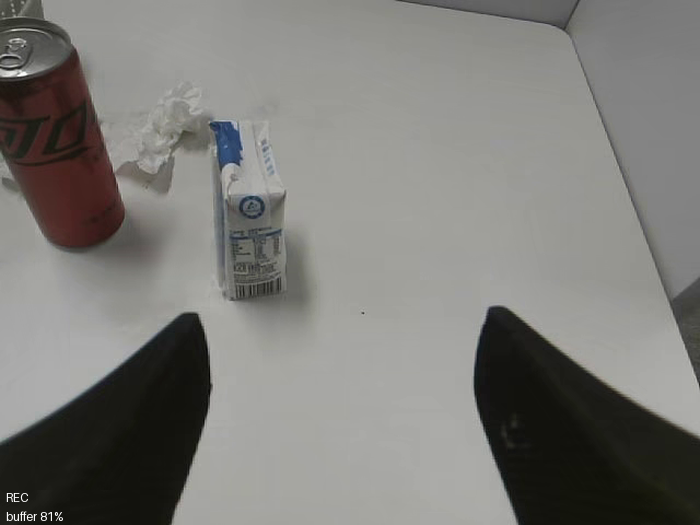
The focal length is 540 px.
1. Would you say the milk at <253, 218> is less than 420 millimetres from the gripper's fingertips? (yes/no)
yes
